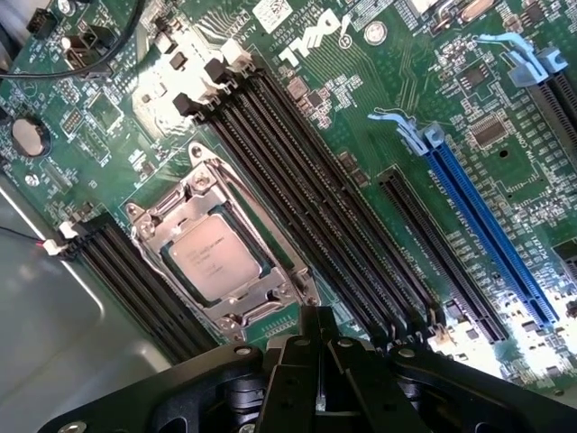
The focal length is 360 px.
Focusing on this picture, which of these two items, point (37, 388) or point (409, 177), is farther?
point (37, 388)

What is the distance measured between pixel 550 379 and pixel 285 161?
0.16 metres

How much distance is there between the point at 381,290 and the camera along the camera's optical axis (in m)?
0.17

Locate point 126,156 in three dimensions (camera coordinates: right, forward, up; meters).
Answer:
(-0.085, 0.186, 0.034)

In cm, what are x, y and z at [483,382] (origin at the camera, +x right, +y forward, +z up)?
(4.8, 8.6, -4.0)

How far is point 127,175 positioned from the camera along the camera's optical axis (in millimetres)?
190

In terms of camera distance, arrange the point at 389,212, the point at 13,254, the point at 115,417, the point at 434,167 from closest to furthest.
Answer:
the point at 115,417
the point at 434,167
the point at 389,212
the point at 13,254

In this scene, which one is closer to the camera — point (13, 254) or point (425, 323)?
point (425, 323)

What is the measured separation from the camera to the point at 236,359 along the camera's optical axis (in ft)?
0.33

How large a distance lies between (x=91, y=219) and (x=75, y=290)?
0.06 m

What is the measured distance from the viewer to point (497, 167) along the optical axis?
13.8cm

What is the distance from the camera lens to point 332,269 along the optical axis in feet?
0.56

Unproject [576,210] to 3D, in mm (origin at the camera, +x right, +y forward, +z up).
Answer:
(112, 136, 4)

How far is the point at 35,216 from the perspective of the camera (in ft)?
0.72

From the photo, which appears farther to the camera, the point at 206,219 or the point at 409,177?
the point at 206,219

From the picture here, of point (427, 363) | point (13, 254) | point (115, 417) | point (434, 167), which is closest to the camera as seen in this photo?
point (115, 417)

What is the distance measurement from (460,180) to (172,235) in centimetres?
13.9

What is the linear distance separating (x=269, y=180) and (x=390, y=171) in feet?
0.18

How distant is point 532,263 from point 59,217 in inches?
10.02

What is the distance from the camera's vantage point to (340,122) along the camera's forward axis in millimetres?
149

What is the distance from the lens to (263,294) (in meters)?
0.18

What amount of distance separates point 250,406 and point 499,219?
12.0cm

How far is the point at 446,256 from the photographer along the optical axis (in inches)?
5.71
